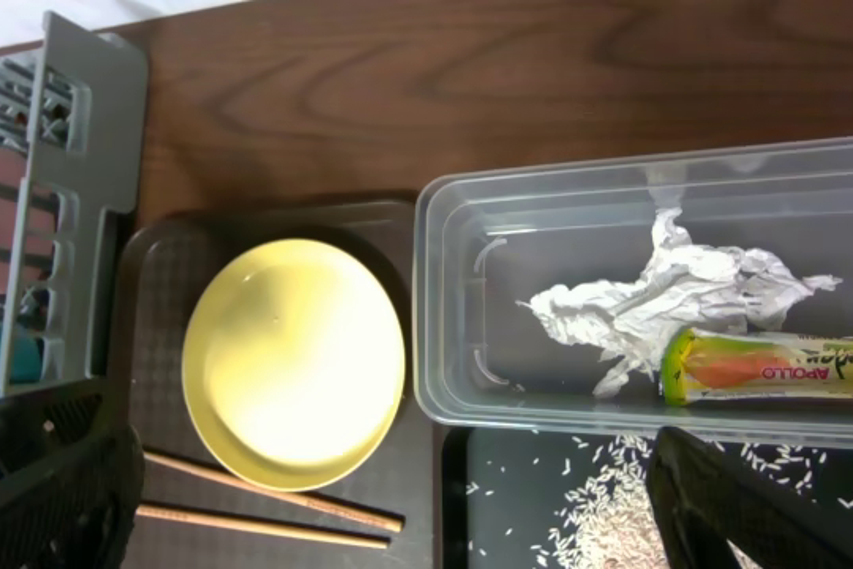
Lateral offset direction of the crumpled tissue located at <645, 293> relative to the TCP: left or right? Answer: right
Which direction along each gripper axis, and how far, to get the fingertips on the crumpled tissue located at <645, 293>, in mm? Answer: 155 mm to the right; 64 mm down; 210 mm forward
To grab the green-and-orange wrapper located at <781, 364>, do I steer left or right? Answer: right
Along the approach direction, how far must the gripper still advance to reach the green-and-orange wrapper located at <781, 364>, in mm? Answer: about 165 mm
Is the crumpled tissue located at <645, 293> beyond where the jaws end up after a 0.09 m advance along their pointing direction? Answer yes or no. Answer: yes
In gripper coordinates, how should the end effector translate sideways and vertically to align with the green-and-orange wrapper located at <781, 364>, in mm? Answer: 214 mm to the right; 85 mm down
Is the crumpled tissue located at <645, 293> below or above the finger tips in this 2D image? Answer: above
